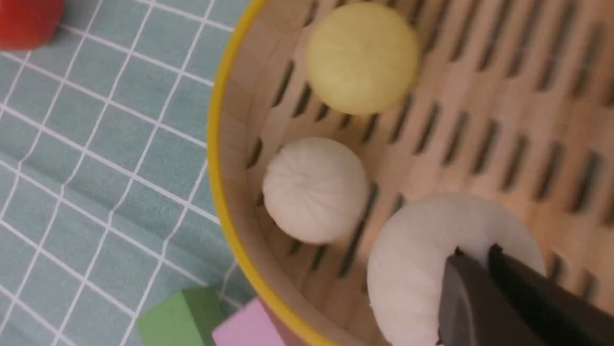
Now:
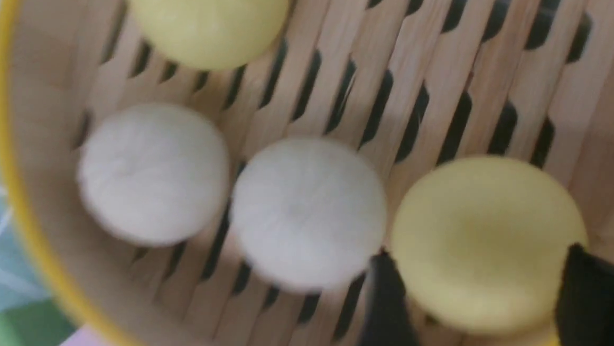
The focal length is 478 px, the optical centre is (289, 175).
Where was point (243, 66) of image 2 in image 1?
[379, 112]
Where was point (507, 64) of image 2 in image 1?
[592, 118]
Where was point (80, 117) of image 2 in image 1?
[253, 145]
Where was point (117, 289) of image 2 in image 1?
[280, 272]
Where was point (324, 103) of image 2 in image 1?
[442, 142]
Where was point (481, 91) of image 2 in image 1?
[573, 138]
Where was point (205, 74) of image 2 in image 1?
[348, 116]
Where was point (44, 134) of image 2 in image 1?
[233, 157]
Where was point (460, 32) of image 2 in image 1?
[554, 92]
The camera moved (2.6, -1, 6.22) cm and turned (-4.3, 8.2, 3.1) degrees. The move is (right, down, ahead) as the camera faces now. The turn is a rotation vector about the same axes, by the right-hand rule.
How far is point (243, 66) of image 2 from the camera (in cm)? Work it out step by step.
In image 1: (379, 112)
Lens distortion: small
With the camera's turn undone = (379, 112) rotated by (4.3, -8.2, -3.1) degrees = (306, 73)
Shift in x = 306 - 243 = 63 px
Pixels from centre = 306 - 289 = 17 px
Depth = (focal length · move right - pixels from centre · move ahead) / shift = (478 · 2.6 - 17 · 6.22) / 63 = (1242.8 - 105.74) / 63 = 1137.06 / 63 = 18.0 cm
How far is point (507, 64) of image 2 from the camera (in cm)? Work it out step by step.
In image 1: (592, 118)
Lens distortion: small
With the camera's turn undone = (592, 118) rotated by (4.3, -8.2, -3.1) degrees = (502, 73)
Shift in y = 73 - 64 = 9 px, too small to triangulate
Depth ≈ 16.5 cm
